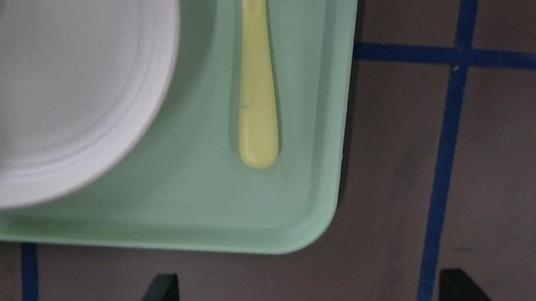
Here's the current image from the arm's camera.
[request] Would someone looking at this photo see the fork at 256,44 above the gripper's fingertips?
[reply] Yes.
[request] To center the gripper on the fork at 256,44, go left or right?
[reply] For the fork at 256,44, it's left.
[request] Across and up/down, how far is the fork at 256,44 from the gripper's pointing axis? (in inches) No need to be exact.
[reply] Move the gripper 1 inch left and 4 inches up.
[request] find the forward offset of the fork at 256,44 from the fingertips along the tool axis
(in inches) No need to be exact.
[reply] Close to 3 inches.
